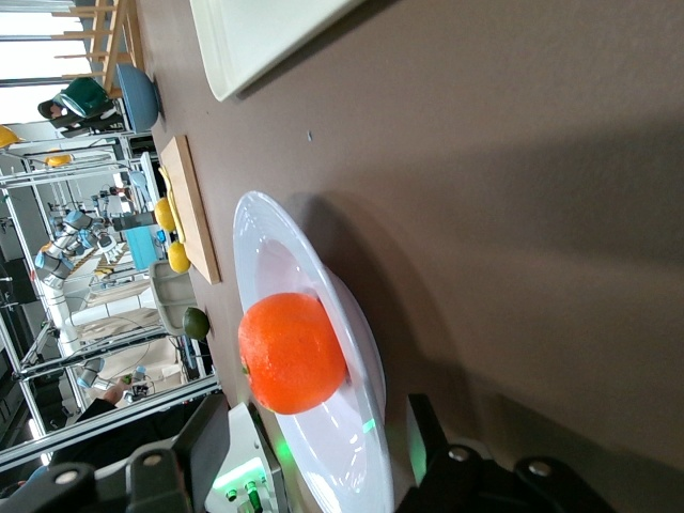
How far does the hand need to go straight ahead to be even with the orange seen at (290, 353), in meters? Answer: 0.071
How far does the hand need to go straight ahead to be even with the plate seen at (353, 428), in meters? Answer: 0.092
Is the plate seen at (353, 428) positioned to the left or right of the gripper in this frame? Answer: right
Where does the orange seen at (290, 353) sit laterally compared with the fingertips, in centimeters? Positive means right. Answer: -1.9
